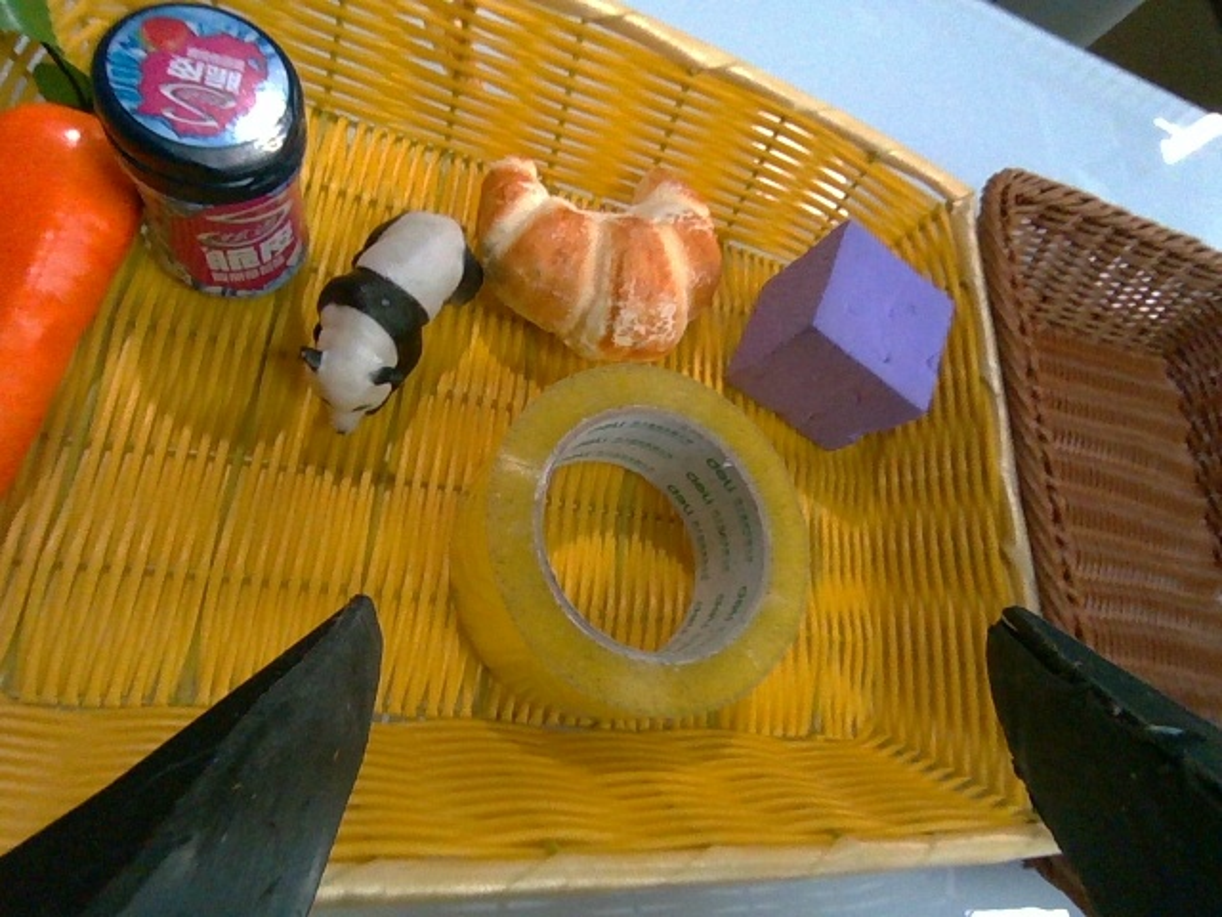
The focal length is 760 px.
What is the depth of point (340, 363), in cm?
22.5
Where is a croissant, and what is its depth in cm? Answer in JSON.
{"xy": [602, 268], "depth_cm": 26.5}
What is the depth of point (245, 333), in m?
0.250
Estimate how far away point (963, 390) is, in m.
0.324
